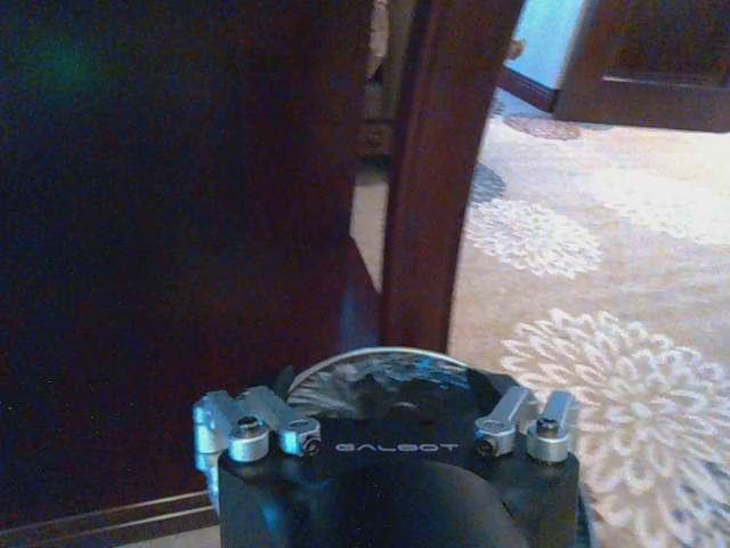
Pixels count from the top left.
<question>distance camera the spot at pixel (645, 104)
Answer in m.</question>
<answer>That's 1.738m.</answer>
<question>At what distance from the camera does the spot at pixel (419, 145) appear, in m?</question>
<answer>Close to 0.353m.</answer>
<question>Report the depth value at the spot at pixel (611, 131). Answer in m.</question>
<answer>The depth is 1.753m.</answer>
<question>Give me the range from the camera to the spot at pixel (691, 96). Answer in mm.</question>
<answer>It's about 1752mm away.</answer>
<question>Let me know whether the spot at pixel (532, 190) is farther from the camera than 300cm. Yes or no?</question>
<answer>no</answer>
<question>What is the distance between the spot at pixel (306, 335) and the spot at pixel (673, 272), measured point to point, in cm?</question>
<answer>88.1cm</answer>
